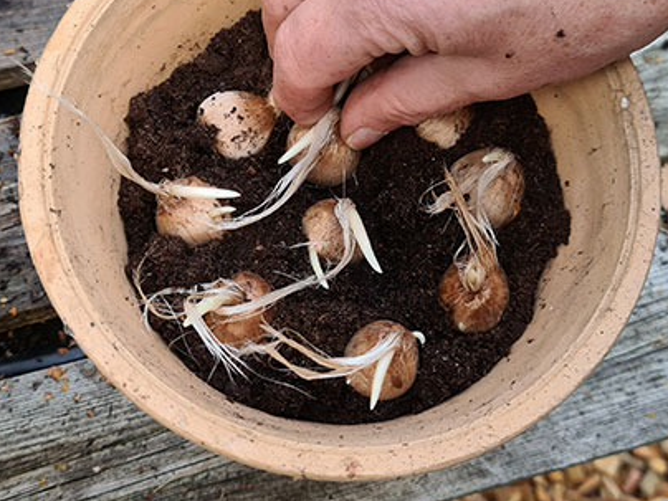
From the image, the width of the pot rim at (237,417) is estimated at 19.7 cm.
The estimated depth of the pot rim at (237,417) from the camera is 40.4 cm.
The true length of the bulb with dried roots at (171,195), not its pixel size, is 9.4 cm.
